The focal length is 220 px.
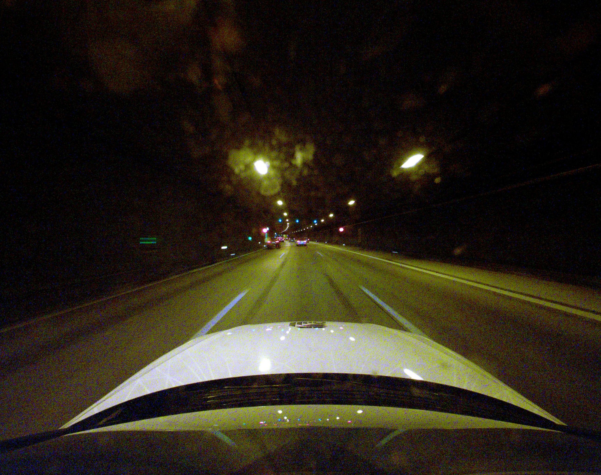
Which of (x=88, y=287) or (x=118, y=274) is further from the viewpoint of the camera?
(x=118, y=274)

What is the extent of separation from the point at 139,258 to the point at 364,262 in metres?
11.4

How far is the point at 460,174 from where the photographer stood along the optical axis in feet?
39.1

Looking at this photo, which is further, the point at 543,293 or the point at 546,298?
the point at 543,293

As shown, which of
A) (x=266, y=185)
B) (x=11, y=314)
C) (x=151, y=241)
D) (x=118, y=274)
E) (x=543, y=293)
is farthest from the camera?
(x=266, y=185)

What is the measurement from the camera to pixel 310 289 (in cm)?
648

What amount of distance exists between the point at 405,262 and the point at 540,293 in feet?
23.9

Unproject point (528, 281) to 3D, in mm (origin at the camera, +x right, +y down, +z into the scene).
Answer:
(7273, 1460, 7305)

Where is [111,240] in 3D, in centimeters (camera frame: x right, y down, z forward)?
(-700, 16, 816)

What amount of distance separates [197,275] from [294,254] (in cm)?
1153

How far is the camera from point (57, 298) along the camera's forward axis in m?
5.46

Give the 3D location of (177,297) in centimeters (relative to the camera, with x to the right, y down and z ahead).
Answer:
(-327, 157, 580)

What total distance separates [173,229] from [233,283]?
6730 millimetres

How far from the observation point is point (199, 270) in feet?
35.7

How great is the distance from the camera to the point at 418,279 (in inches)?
312

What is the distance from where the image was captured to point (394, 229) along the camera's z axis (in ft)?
73.1

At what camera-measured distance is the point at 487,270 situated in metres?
9.85

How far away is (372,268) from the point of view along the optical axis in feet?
36.0

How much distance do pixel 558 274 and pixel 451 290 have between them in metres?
4.95

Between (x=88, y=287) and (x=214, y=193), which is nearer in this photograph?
(x=88, y=287)

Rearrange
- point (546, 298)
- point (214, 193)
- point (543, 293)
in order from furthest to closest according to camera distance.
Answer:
1. point (214, 193)
2. point (543, 293)
3. point (546, 298)

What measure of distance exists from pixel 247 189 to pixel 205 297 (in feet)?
41.6

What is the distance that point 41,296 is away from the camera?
18.1 feet
